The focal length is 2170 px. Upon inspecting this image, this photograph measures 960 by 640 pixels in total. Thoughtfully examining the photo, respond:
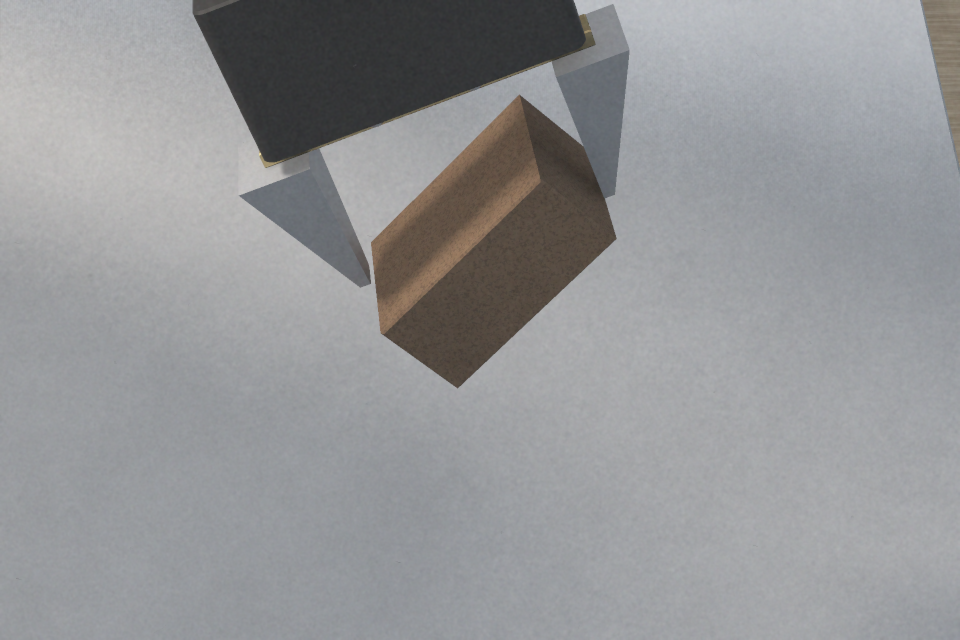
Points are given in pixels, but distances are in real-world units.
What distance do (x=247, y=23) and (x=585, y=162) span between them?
0.138m

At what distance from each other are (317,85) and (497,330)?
0.345 ft

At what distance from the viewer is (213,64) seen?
0.976m

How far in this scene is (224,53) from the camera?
2.228 feet

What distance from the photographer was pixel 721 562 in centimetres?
90.2

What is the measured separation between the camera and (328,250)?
0.729 m

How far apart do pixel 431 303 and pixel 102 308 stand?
0.241m

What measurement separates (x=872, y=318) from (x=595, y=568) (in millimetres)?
179

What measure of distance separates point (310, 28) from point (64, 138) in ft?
0.986

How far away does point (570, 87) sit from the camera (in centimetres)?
69.8

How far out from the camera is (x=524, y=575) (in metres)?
0.887

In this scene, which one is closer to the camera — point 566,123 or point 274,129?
point 274,129

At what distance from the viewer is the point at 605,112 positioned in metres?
0.708

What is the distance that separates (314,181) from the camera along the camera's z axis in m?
0.708

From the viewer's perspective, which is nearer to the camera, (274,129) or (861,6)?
(274,129)

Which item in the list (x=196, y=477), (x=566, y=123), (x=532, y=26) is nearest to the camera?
(x=532, y=26)

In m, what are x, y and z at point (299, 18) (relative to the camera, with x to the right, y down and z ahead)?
(-0.056, -0.094, 0.675)

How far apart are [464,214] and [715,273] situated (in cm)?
26.0

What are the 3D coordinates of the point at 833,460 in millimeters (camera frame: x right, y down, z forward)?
(152, 60, 930)

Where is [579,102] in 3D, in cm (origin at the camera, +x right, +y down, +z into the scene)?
(3.2, -7.1, 70.3)

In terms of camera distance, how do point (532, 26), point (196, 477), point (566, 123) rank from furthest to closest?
point (566, 123), point (196, 477), point (532, 26)

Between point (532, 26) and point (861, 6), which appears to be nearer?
point (532, 26)

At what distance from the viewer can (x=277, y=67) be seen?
68.3 cm
